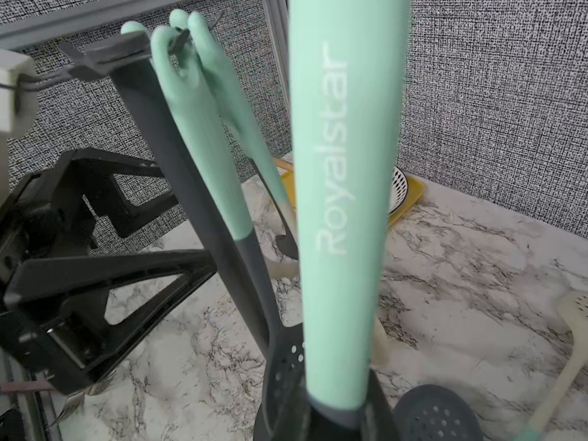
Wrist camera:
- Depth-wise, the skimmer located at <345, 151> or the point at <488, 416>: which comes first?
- The nearer one is the skimmer located at <345, 151>.
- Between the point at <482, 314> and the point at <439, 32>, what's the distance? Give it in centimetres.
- Best guess: 44.4 centimetres.
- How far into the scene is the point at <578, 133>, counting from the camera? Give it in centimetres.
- I'd estimate 43.6 centimetres.
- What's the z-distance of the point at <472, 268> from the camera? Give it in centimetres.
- Somewhere near 49.8 centimetres.
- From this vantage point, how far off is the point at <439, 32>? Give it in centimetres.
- It's 52.6 centimetres away.
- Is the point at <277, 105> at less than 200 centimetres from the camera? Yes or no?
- Yes
